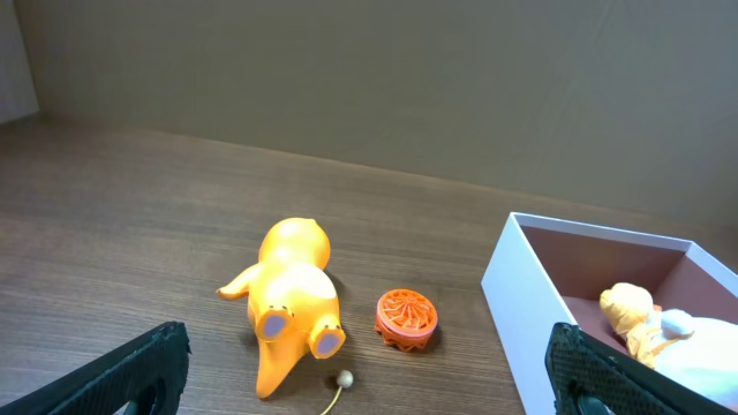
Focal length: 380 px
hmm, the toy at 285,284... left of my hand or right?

left

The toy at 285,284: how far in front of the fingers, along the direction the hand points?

133mm

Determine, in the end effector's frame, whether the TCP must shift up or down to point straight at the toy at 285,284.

down

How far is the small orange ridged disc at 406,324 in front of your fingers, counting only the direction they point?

162mm

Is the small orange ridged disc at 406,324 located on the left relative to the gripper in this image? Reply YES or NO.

NO

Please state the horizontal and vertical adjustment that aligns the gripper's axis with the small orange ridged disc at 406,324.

right by 30mm, then down by 147mm

